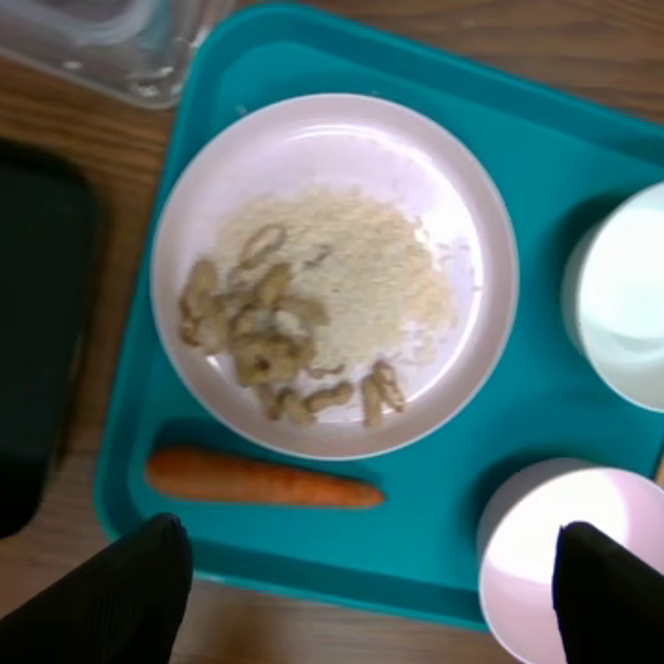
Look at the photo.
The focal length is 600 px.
From the tips of the fingers, how far forward along the approach axis is the white plate seen at (332, 141), in cm?
24.9
aim check on the white plate seen at (332, 141), tolerance 2 cm
True or false?
false
30 cm forward along the gripper axis — would that still leave it short of the carrot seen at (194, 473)? True or false?
false
What lateral offset do the fingertips have to make up to be aligned with the carrot, in cm?
9.1 left
